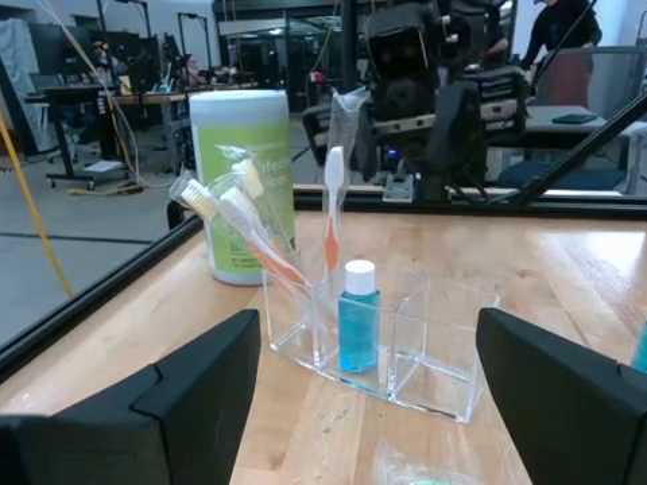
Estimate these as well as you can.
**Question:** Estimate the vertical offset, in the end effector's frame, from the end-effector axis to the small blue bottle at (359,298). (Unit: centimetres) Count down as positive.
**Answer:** 9.0

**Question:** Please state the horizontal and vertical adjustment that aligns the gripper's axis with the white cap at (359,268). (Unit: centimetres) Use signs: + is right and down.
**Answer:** 1.4, 7.1

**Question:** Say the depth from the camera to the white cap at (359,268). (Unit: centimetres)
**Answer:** 32.6

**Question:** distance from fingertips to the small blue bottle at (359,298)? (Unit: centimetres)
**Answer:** 21.3

